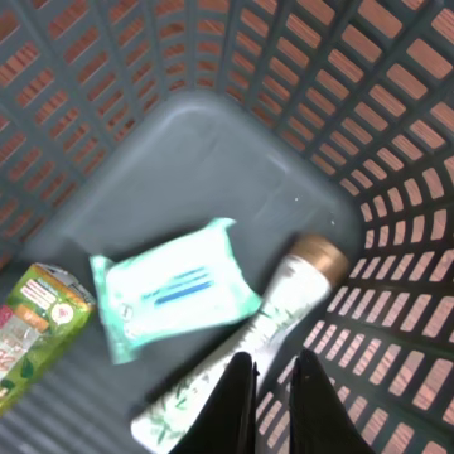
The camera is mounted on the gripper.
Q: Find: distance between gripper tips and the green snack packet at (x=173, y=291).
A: 25.6 cm
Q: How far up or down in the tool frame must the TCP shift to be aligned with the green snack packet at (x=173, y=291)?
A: 12.4 cm down
